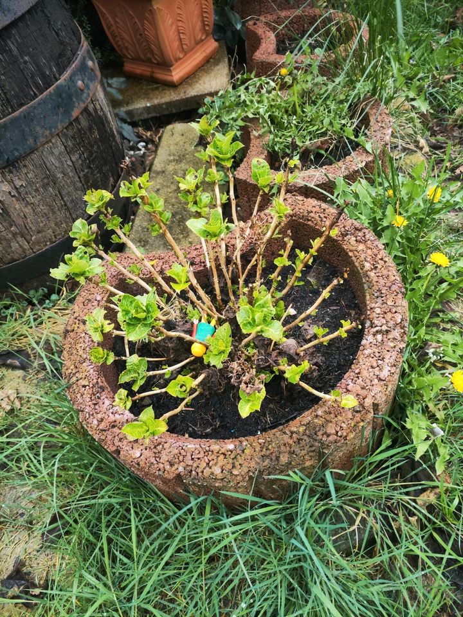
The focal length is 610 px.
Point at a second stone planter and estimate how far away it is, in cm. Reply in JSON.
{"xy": [317, 175], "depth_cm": 116.5}
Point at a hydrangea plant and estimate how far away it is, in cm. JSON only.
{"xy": [211, 307], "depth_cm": 89.9}
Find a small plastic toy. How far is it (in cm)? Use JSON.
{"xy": [201, 335], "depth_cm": 85.9}
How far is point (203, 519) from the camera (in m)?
0.869
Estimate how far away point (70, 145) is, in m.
1.171
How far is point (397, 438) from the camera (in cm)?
98.4
